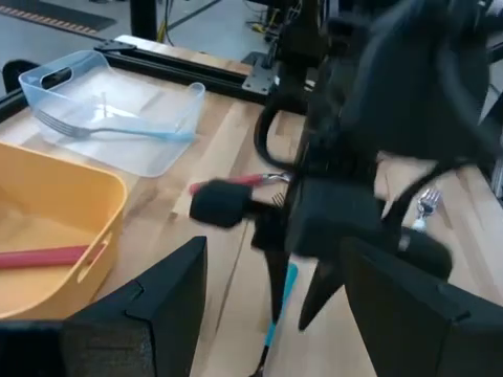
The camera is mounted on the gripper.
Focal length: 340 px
Q1. left/right distance from the fingertips to the red-handled fork at (2, 258)
A1. Left 219 mm.

Q2. How much further along its pointing direction must the tool tip go to reach the level of the red-handled fork at (2, 258)?
A2. 155 mm.

Q3. In its own camera frame, must the tool tip rise or drop to point straight at the red-handled fork at (2, 258)?
A3. Down.

